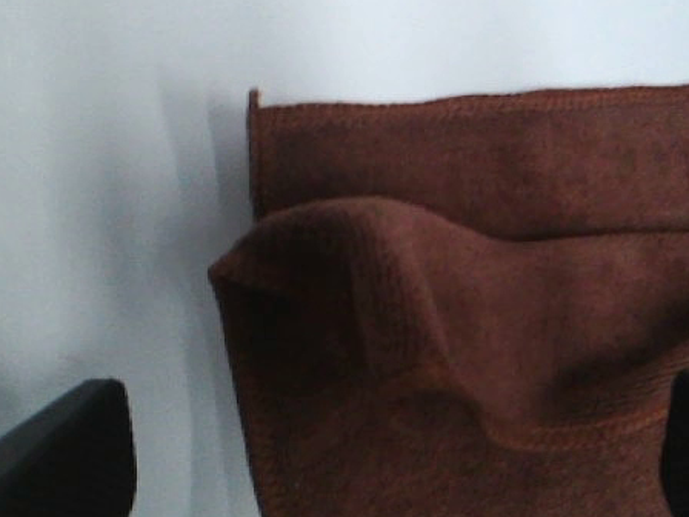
Q: Give the depth of the dark reddish-brown microfibre towel @ (523, 405) relative to the camera.
A. 18 cm
B. 35 cm
A: A
Q: What depth would a depth sensor at the camera report for the surface at (11, 230)?
A. 2 cm
B. 4 cm
C. 16 cm
D. 8 cm
A: C
Q: Tell me the distance from the camera to the surface at (29, 50).
A. 34 cm
B. 16 cm
A: B
Q: Looking at this photo, what's the depth of the surface at (111, 191)?
A. 8 cm
B. 17 cm
A: B
